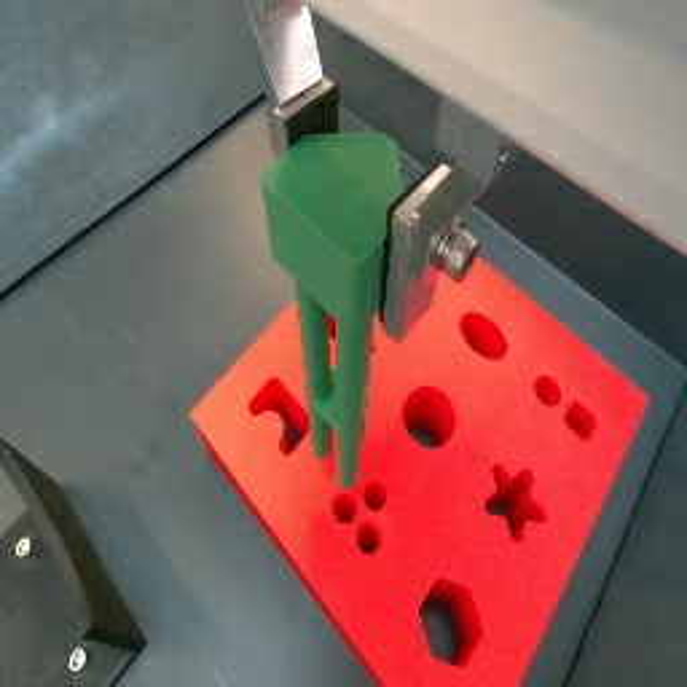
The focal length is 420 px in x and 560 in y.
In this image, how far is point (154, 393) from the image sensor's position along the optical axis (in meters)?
0.353

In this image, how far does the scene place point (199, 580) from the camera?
0.293 m

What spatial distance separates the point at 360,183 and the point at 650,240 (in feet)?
1.063

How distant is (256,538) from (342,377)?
0.176 metres

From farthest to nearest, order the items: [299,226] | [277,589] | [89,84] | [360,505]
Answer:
[89,84] > [277,589] > [360,505] > [299,226]

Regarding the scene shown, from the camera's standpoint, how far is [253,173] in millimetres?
464

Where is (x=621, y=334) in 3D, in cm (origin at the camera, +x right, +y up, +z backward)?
(25.8, 0.6, -37.6)

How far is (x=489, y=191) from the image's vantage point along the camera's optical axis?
42.2 cm

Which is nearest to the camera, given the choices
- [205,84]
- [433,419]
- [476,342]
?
[433,419]

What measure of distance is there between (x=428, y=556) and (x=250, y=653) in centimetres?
12.8

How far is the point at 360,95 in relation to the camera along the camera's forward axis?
0.493 m

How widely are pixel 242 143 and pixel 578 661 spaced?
474mm

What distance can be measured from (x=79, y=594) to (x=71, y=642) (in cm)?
6.7

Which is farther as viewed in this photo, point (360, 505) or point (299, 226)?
point (360, 505)

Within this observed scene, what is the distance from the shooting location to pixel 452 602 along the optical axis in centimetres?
27.2

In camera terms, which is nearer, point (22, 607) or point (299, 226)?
point (299, 226)

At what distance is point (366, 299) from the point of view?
13.3 cm

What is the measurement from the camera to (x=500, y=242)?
42.1 centimetres

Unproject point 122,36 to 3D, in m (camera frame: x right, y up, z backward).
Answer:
(-0.224, 0.242, -0.435)

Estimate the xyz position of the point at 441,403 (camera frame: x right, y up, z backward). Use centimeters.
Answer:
(7.6, -3.3, -30.3)

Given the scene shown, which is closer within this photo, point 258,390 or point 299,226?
point 299,226

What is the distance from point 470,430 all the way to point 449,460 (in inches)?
0.92

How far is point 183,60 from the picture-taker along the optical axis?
0.466m
